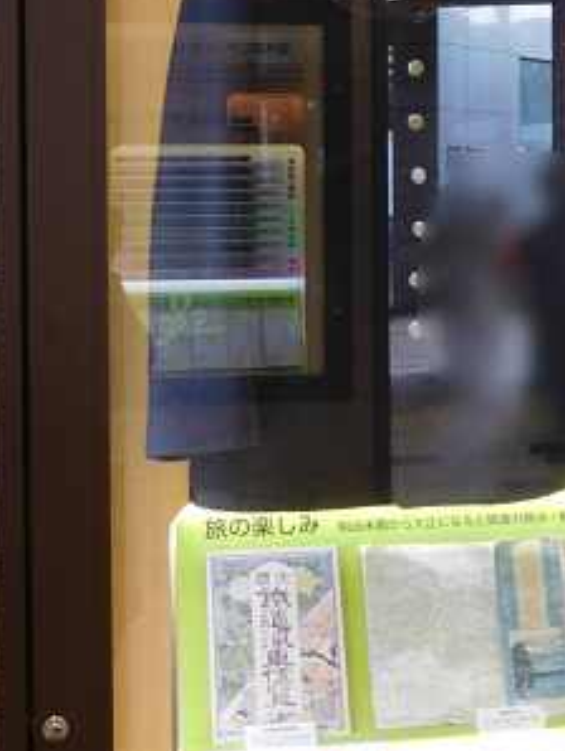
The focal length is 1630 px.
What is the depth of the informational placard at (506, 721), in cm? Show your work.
Edges: (475, 720), (546, 717)
Actual size ≈ 7.3 cm
Apparent size = sqrt((546 - 475)^2 + (720 - 717)^2) = 71 px
Distance from the camera = focal length * actual size / apparent size = 1630 * 7.3 / 71 = 167.6 cm
